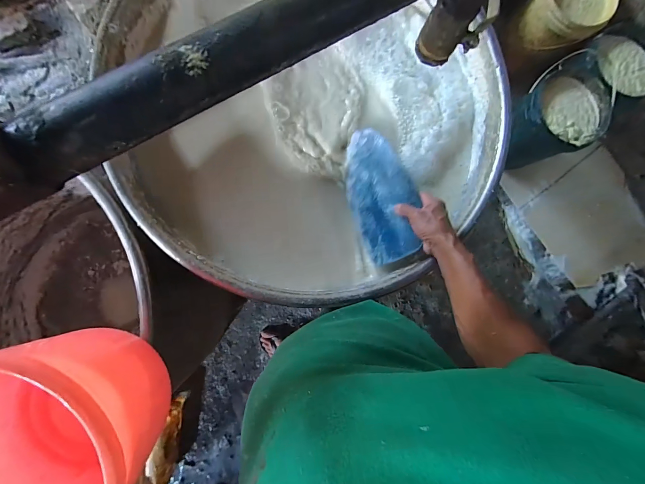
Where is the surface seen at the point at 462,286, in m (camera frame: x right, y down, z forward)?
(0.219, 0.069, 0.472)

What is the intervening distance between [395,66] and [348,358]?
2.233ft

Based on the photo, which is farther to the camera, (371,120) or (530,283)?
(530,283)

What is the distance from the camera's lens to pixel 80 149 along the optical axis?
0.210 meters

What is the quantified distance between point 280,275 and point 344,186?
256mm

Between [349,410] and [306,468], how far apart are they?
0.189 ft

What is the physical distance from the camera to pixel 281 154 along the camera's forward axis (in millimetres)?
685

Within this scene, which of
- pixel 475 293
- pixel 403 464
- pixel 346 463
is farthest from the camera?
pixel 475 293

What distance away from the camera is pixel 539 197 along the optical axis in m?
1.579

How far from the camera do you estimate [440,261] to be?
524 mm

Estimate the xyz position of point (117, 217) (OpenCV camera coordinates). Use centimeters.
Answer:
(-37.1, -4.4, 54.8)

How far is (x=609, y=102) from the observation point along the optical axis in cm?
126.4

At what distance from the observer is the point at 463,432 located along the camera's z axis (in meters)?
0.203

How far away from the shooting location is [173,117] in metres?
0.232

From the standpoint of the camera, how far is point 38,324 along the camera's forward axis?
1.253 m

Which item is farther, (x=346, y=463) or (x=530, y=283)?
(x=530, y=283)

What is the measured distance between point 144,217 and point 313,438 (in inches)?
18.50

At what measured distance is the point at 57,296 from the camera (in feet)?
4.181

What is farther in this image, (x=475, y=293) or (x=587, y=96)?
(x=587, y=96)

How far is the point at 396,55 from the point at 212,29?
0.639 metres

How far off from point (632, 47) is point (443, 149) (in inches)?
60.97

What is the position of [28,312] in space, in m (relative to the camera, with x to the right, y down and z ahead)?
(-1.182, 0.284, 1.218)

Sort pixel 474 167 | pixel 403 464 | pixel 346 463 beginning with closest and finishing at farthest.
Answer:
pixel 403 464
pixel 346 463
pixel 474 167
